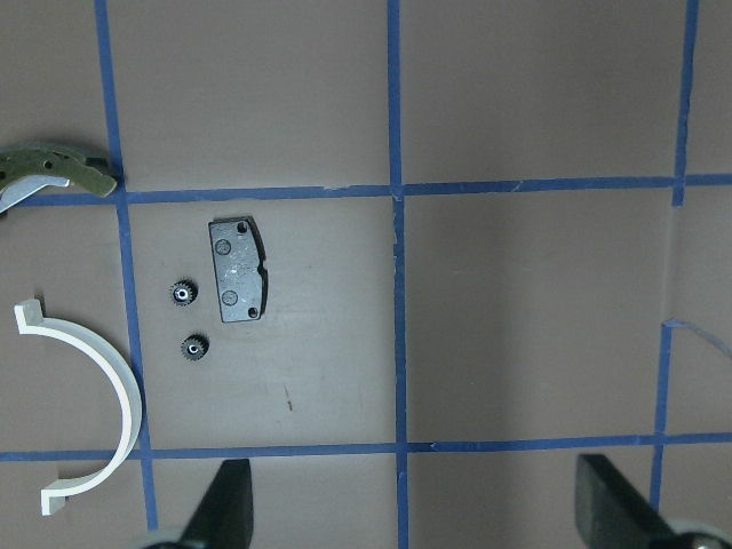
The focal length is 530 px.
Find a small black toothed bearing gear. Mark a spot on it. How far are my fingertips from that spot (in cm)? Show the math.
Where the fingertips would meet: at (410, 466), depth ≈ 16.0 cm
Small black toothed bearing gear: at (195, 348), depth ≈ 47.7 cm
Ahead = object depth - fingertip depth = 47.7 - 16.0 = 31.7 cm
Right of the fingertips ≈ -16.9 cm
Down from the fingertips ≈ 0.7 cm
Distance = √(ahead² + right² + down²) = √(31.7² + (-16.9)² + 0.7²) = 35.9 cm
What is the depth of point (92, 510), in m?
0.510
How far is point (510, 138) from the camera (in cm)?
44.9
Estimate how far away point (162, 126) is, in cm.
44.9
